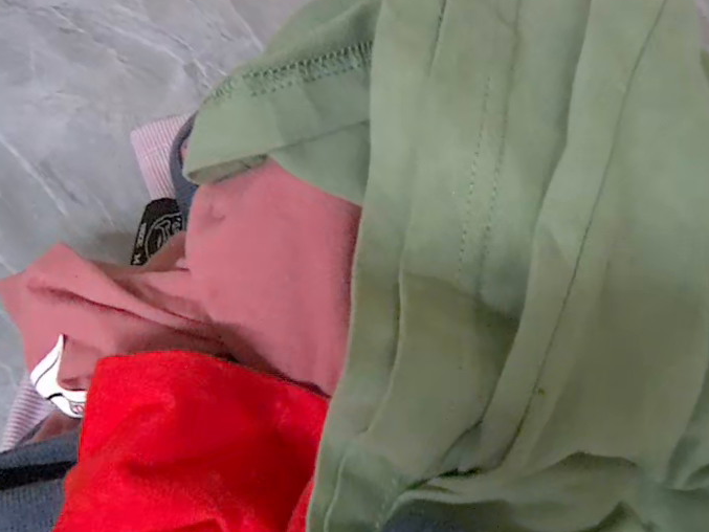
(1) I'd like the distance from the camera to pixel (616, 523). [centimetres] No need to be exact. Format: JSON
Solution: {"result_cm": 19}
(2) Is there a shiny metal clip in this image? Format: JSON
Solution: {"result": false}
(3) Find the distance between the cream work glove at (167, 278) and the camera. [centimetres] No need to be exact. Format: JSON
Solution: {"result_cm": null}
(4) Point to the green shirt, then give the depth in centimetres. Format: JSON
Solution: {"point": [591, 190], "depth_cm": 17}
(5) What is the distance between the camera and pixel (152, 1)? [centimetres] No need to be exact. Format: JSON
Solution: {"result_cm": 40}
